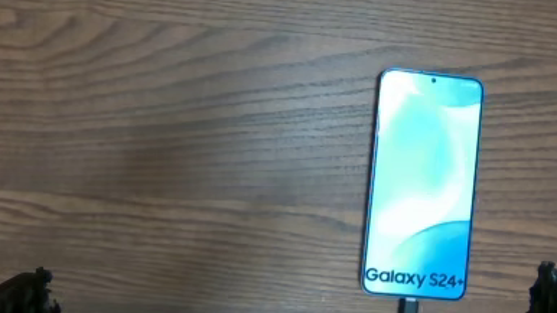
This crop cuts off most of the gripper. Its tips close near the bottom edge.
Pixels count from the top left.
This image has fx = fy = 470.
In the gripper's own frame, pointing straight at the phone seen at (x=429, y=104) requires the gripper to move down.
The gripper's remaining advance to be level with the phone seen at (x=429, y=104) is 23 centimeters.
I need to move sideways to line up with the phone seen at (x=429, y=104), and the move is 11 centimeters to the right.
